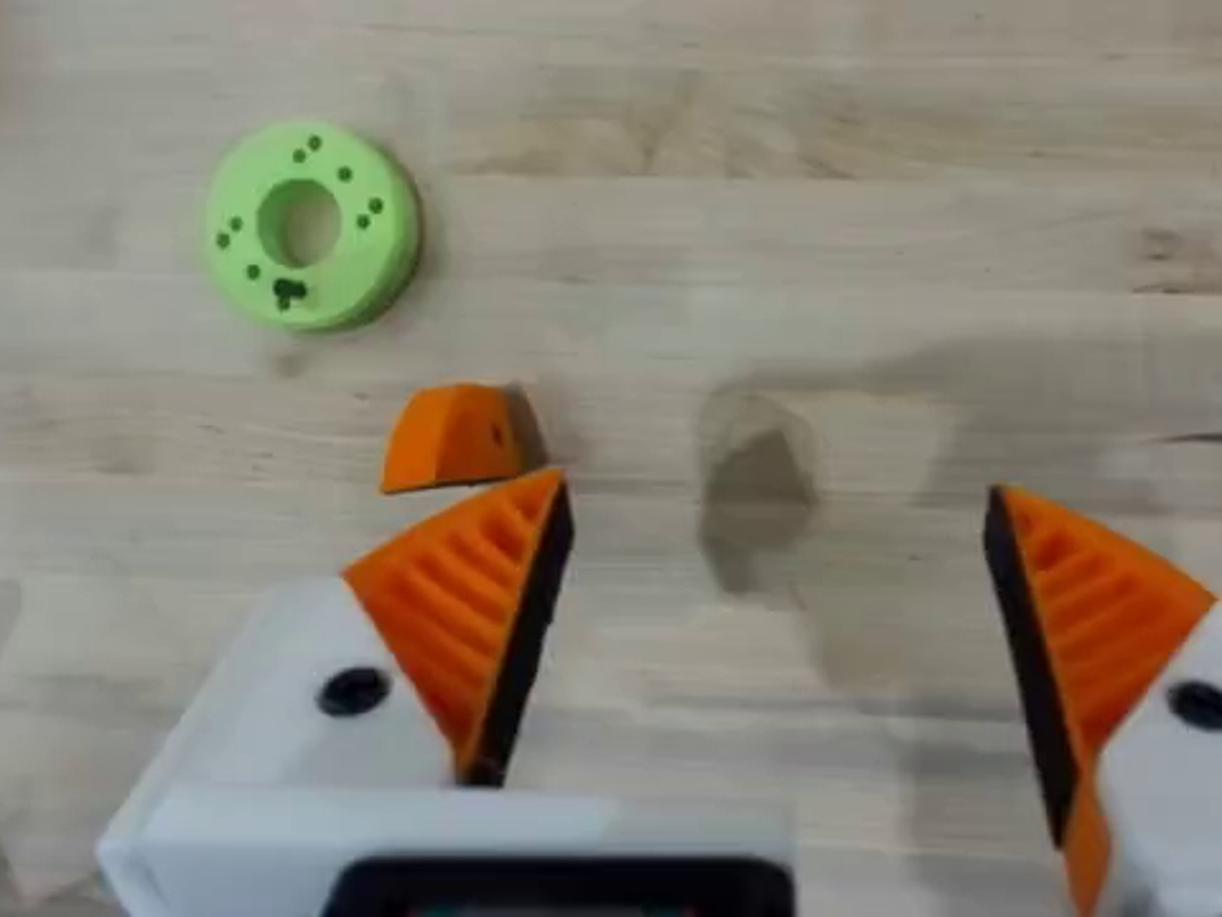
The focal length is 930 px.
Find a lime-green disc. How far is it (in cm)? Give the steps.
Pixel: (301, 156)
Edge pixels: (204, 226), (418, 226)
Size in pixels = 418 − 204 = 214 px
Physical size ≈ 9.2 cm
Distance = focal length × physical size / size in pixels = 930 × 9.2 / 214 = 40.0 cm
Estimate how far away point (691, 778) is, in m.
0.401
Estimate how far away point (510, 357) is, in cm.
40.5
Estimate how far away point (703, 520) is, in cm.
39.9
